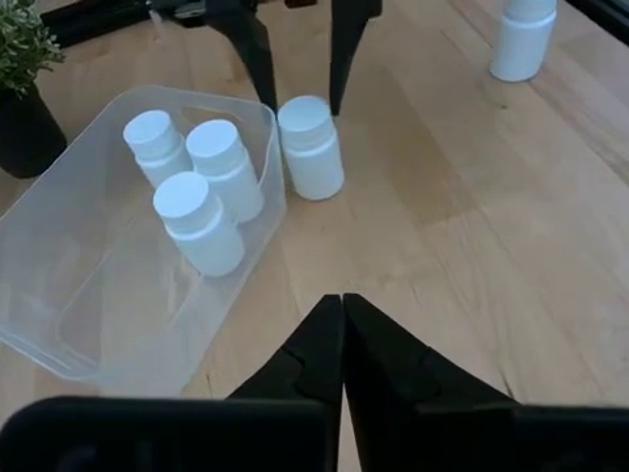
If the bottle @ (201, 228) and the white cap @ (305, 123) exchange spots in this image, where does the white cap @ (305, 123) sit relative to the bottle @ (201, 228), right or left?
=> left
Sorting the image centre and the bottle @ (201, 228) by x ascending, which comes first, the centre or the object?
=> the object
